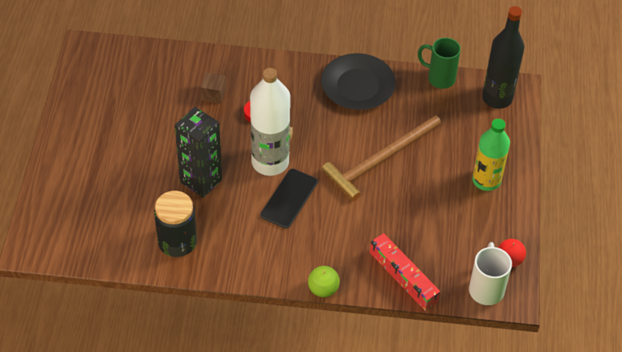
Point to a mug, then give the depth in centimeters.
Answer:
(490, 275), 297.0 centimeters

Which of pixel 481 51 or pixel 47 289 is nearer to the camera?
pixel 47 289

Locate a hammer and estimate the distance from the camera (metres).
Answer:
(375, 159), 3.132 metres

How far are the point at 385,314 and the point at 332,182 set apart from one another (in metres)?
0.359

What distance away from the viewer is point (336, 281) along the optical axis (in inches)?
114.12

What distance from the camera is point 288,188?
3.095 meters

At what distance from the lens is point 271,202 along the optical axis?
3.071 meters

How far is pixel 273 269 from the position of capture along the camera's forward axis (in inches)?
117.03

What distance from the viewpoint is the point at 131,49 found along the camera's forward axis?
3351 millimetres

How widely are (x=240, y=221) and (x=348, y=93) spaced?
0.457m

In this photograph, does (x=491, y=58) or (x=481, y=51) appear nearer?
(x=491, y=58)

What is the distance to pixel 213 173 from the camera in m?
3.057

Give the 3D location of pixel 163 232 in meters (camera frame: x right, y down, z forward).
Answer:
(-0.320, 0.123, 2.915)

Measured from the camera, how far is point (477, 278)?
2.872 m

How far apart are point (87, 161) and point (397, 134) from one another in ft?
2.404

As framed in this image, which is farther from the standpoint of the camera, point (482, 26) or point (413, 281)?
point (482, 26)

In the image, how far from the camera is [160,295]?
153.77 inches

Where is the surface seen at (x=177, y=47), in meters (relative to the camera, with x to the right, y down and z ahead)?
(-0.334, -0.321, 3.359)

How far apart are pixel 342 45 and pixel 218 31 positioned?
422 millimetres
